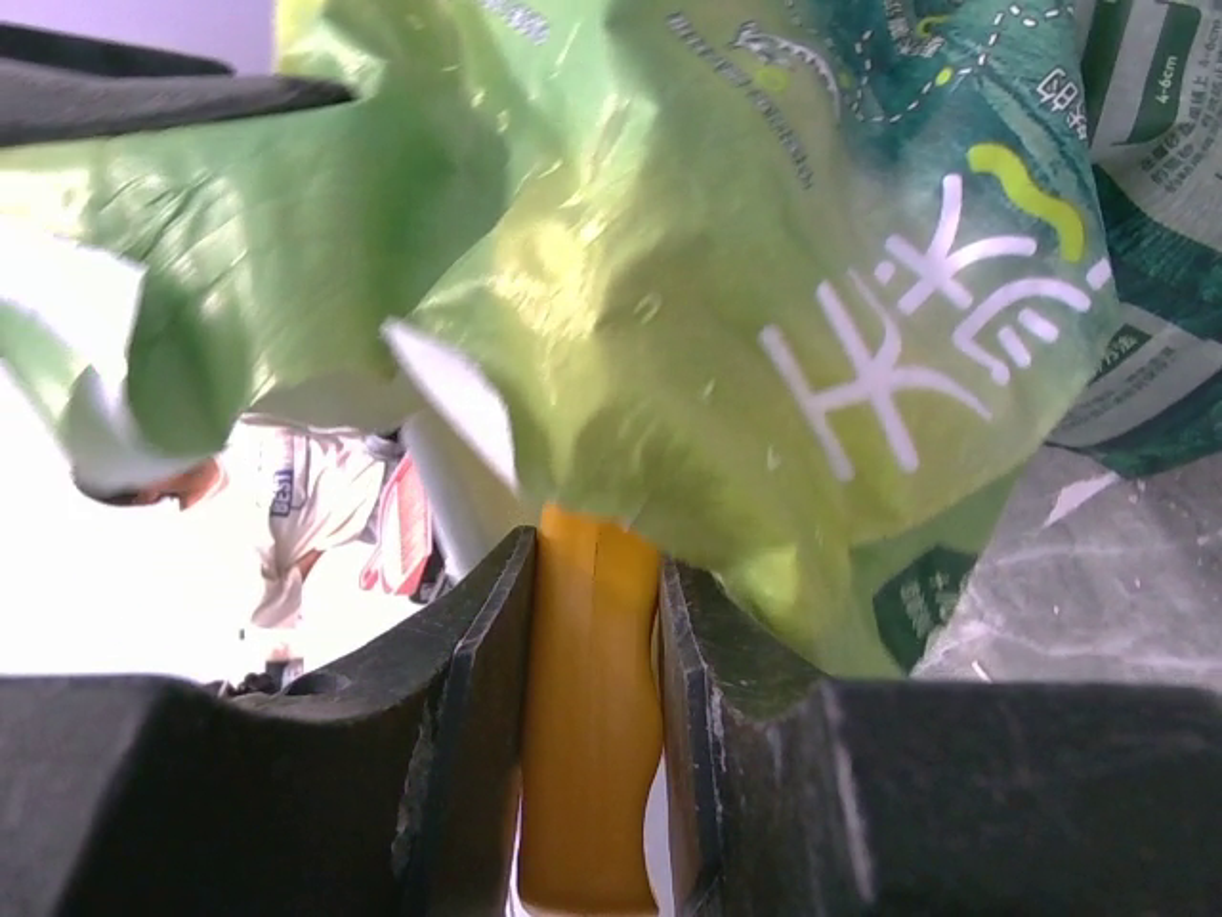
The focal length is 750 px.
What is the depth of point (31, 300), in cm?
10.6
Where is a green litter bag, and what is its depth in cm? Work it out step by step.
Position in the image: (766, 258)
Endpoints: (132, 337), (1112, 337)
Size in pixels = 1112 − 132 = 980 px
True size ≈ 14.5 cm
Depth = focal length × true size / size in pixels = 750 × 14.5 / 980 = 11.1 cm
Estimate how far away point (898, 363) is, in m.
0.111
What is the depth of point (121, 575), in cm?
158.3
